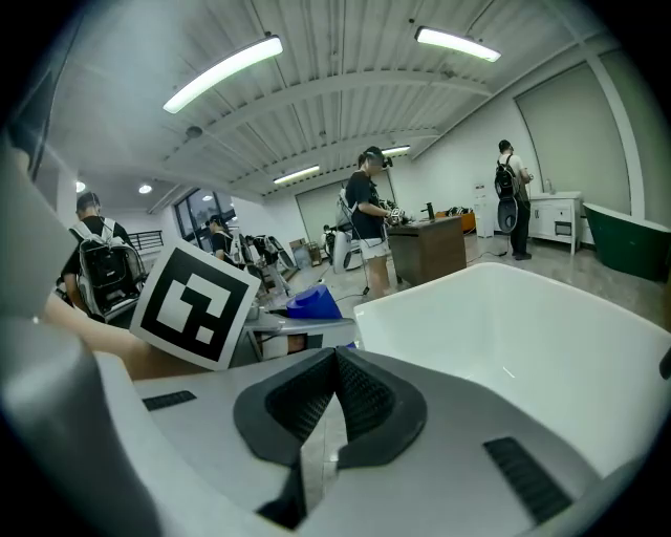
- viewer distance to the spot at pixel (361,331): 0.49 m
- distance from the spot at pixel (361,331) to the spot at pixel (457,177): 4.69 m
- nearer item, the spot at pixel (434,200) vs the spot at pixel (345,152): the spot at pixel (345,152)
